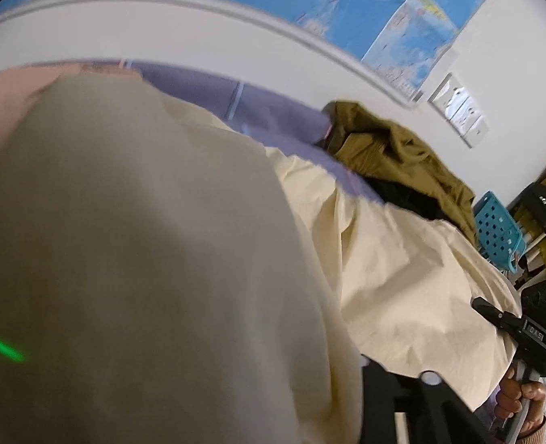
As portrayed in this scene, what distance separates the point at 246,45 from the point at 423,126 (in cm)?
34.9

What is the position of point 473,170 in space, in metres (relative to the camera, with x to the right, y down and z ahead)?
(0.556, -0.164, 0.521)

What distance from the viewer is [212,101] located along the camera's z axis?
0.285 metres

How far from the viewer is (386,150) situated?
0.322m

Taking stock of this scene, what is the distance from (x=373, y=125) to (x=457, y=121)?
10.47 inches

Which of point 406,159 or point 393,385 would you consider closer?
point 393,385

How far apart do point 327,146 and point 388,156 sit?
0.093 m

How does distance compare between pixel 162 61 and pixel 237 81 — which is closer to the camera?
pixel 162 61

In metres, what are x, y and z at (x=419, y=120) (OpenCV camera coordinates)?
(0.272, -0.199, 0.382)

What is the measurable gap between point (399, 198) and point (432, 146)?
24.3 centimetres

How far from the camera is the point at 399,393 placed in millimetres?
59

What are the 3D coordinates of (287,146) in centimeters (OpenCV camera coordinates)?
(1.9, -9.8, 31.3)

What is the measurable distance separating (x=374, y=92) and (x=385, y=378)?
0.393 meters

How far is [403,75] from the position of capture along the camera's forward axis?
1.020 feet

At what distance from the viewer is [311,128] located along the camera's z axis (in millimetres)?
348

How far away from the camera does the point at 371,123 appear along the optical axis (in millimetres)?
317

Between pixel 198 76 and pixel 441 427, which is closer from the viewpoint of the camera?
pixel 441 427

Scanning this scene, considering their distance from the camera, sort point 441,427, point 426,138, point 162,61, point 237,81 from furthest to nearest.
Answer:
1. point 426,138
2. point 237,81
3. point 162,61
4. point 441,427

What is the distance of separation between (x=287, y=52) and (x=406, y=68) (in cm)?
19.5

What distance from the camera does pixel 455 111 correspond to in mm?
367

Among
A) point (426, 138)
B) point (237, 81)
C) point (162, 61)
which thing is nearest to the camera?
point (162, 61)

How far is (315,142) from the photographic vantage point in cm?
36.1

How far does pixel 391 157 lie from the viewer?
0.319 m
